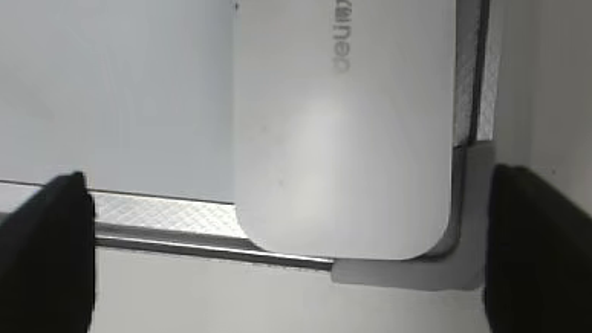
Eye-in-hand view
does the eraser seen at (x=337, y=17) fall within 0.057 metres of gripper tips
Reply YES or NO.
NO
